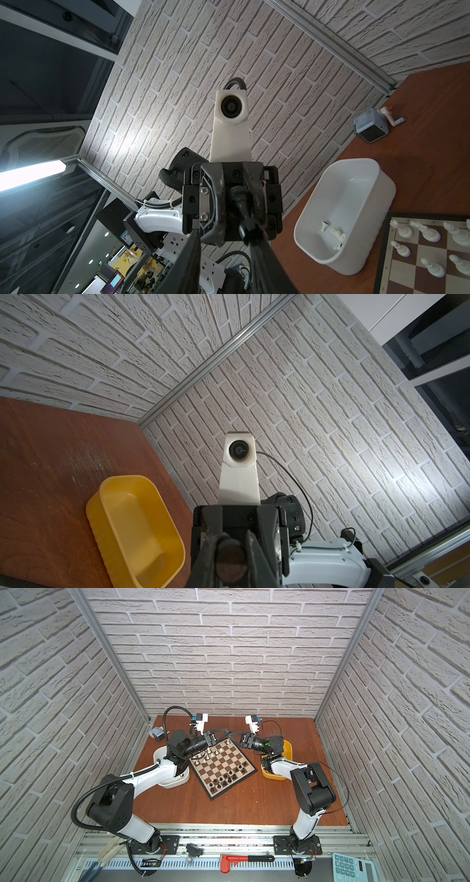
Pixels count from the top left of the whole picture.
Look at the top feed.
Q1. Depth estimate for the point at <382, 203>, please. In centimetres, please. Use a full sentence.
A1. In camera coordinates, the point at <382, 203> has a depth of 32.6 cm.

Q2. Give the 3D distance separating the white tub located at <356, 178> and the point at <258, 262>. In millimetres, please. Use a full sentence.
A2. The real-world distance between the white tub located at <356, 178> and the point at <258, 262> is approximately 504 mm.

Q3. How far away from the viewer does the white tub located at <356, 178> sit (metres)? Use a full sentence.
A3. The white tub located at <356, 178> lies at roughly 0.442 m from the camera.

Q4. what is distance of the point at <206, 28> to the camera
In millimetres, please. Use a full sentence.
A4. The distance between the lens and the point at <206, 28> is 647 mm.

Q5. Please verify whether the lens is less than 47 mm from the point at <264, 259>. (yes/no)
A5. no

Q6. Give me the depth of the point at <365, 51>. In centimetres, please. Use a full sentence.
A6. From the lens, the point at <365, 51> is about 56.3 cm away.

